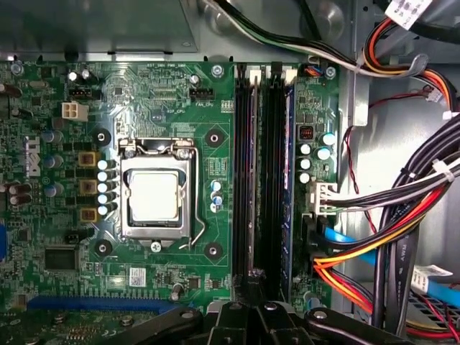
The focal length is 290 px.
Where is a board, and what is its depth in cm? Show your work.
Pixel: (134, 100)
Edges: (117, 62), (117, 297)
Size in pixels = 297 - 62 = 235 px
Real size ~ 15.9 cm
Depth = focal length * real size / size in pixels = 290 * 15.9 / 235 = 19.6 cm
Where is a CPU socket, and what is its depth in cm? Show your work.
Pixel: (157, 176)
Edges: (157, 139), (157, 240)
Size in pixels = 240 - 139 = 101 px
Real size ~ 6.7 cm
Depth = focal length * real size / size in pixels = 290 * 6.7 / 101 = 19.2 cm
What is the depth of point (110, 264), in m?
0.194
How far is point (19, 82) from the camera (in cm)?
18.8
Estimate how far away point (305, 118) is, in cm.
18.6
